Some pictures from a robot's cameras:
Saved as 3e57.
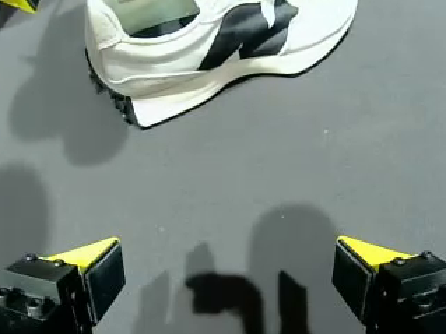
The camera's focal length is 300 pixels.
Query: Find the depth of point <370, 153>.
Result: 25 cm
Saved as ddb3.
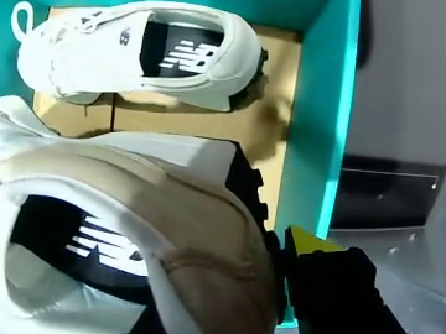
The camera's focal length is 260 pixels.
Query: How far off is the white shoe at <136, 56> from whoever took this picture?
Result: 18 cm
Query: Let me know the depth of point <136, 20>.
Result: 17 cm
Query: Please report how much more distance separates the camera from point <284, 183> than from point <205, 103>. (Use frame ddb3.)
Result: 4 cm
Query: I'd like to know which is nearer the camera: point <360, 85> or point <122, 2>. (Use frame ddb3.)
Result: point <122, 2>
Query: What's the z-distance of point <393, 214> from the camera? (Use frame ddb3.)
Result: 32 cm
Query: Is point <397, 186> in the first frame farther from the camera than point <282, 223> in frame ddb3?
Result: no
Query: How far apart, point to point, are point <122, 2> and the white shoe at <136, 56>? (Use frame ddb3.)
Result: 13 cm
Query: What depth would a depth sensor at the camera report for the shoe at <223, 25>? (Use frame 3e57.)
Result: 20 cm
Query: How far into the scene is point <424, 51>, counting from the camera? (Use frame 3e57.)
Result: 28 cm
